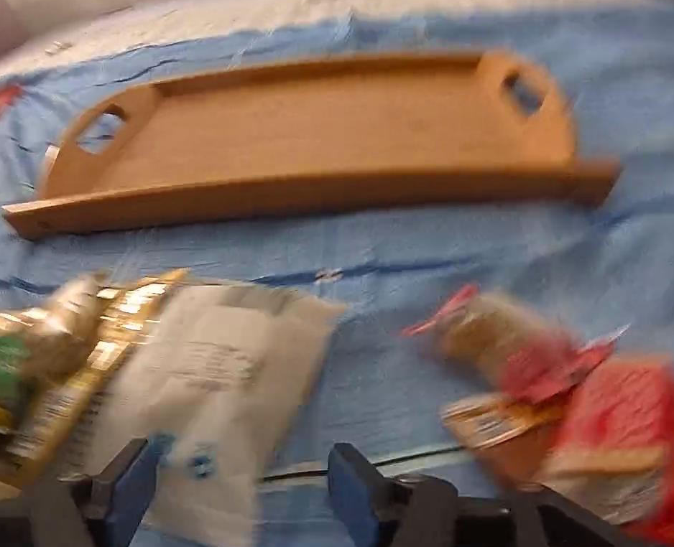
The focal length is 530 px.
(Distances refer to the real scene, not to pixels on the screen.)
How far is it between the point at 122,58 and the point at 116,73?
4.37 inches

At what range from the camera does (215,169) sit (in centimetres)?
35.2

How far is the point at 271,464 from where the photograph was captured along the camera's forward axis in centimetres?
17.0

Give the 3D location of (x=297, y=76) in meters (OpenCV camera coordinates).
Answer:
(-0.032, -0.188, 0.487)

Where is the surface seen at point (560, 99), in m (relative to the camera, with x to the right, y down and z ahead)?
(0.151, -0.116, 0.323)

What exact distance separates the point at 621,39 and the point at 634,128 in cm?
32.4

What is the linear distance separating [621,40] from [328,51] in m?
0.384

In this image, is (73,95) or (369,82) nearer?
(369,82)

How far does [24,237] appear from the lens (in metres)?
0.310

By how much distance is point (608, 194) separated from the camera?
0.924ft

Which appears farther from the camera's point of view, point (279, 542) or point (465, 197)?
point (465, 197)

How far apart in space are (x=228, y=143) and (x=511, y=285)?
0.241 metres

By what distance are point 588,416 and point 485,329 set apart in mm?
51

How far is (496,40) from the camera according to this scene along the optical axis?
56.4 centimetres

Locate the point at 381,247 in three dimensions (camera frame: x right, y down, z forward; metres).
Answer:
(0.022, -0.013, 0.262)

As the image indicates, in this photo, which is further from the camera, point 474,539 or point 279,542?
point 279,542

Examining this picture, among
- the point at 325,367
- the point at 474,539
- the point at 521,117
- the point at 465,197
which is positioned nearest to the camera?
the point at 474,539

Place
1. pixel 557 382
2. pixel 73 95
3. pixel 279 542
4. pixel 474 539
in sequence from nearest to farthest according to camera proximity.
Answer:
1. pixel 474 539
2. pixel 279 542
3. pixel 557 382
4. pixel 73 95

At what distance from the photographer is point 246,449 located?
165mm

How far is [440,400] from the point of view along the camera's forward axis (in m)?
0.184

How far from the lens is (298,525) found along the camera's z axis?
149mm

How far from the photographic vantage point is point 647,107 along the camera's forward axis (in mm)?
394

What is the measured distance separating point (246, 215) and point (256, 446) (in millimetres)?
159
